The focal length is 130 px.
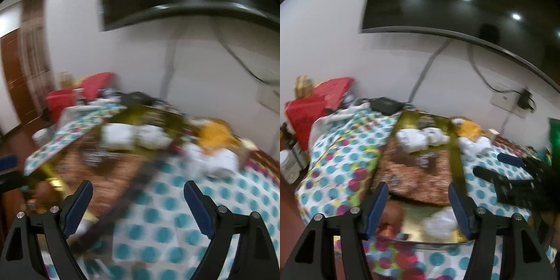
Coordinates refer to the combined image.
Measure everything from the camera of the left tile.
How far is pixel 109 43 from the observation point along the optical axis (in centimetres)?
50.5

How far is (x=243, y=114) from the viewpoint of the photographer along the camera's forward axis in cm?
27.1

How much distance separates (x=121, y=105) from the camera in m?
0.467

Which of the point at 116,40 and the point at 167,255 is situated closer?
the point at 167,255

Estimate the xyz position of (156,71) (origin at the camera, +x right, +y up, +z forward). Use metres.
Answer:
(0.058, 0.246, 0.426)

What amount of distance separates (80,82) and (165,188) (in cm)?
68.6

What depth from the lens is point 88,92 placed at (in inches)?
21.86

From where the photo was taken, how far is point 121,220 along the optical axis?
0.168 meters

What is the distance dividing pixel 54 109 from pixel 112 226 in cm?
51.7

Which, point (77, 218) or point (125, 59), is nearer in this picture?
point (77, 218)

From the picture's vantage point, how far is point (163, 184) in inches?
8.50

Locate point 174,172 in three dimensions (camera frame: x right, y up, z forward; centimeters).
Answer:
(6.4, -5.9, 23.6)

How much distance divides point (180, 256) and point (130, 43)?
629 mm

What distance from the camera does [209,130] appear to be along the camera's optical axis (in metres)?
0.265

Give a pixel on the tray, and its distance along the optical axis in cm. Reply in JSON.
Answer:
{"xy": [136, 113], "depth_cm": 36.3}

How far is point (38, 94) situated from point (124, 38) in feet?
7.946

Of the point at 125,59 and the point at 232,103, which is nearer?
the point at 232,103

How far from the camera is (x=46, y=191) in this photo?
0.527 ft
